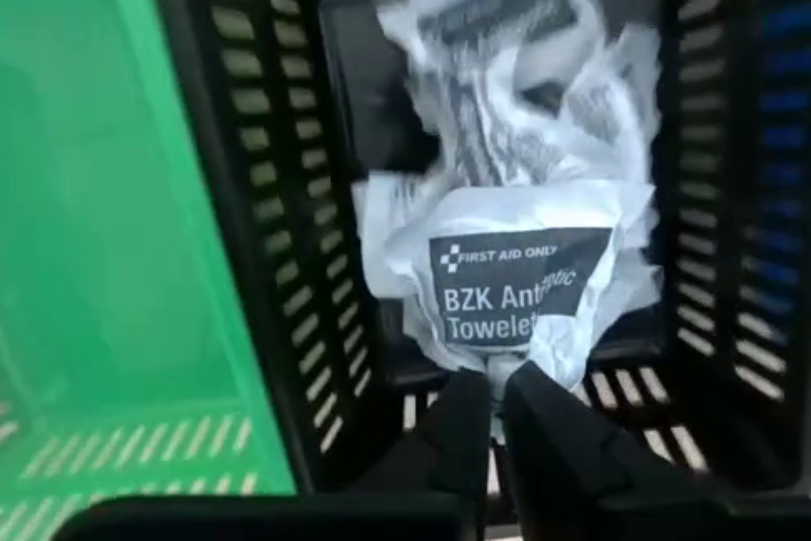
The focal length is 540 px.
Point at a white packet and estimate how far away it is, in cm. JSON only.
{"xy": [519, 288], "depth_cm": 11.0}
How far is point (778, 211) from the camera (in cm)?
10.6
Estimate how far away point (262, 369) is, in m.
0.107
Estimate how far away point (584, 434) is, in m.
0.072
